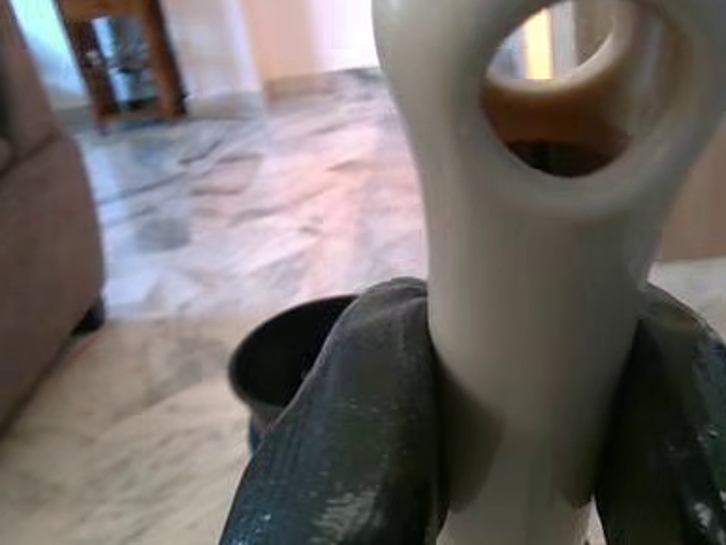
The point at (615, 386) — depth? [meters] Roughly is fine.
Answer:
approximately 0.07 m
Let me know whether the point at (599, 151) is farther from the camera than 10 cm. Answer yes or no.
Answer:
no
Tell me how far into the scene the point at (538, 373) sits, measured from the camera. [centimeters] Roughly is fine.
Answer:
approximately 7 cm
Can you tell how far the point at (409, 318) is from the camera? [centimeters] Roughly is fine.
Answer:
approximately 8 cm
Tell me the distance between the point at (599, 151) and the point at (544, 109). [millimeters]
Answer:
approximately 6 mm
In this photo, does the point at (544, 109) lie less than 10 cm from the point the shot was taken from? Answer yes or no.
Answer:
yes
